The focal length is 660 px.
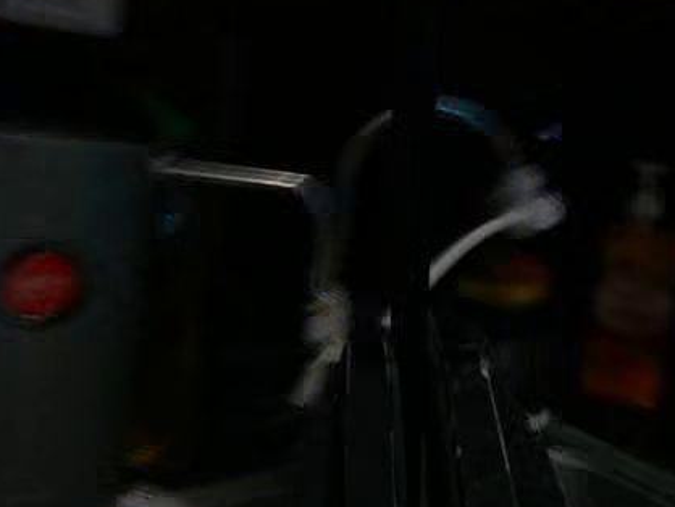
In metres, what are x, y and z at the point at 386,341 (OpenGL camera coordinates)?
(0.007, -0.012, -0.093)

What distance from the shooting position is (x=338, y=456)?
0.076m

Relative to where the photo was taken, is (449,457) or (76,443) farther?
(76,443)

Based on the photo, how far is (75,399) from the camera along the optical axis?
416 millimetres

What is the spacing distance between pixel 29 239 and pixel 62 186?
3.5cm

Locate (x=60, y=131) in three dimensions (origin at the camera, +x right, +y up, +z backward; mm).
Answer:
(-162, 72, -388)

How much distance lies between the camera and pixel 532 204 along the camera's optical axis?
1.762 feet

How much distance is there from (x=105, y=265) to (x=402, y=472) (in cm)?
36.7

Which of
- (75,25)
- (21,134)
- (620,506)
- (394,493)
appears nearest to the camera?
(394,493)

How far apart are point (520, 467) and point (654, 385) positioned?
0.740m

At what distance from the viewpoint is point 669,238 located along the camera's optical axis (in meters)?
0.701

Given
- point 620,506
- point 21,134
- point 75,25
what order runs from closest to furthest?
point 21,134 → point 75,25 → point 620,506

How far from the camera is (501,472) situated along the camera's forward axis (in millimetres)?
72

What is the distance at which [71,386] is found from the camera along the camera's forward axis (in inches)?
16.28

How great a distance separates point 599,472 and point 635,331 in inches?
6.26

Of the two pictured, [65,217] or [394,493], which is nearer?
[394,493]

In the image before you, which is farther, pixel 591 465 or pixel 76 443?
pixel 591 465

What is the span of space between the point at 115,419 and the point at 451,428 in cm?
41.0

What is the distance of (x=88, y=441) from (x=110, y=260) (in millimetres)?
116

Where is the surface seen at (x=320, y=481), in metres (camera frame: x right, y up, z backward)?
(-0.002, -0.025, -0.073)

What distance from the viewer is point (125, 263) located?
422 mm

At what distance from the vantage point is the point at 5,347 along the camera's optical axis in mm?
392

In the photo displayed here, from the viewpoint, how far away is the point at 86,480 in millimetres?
435
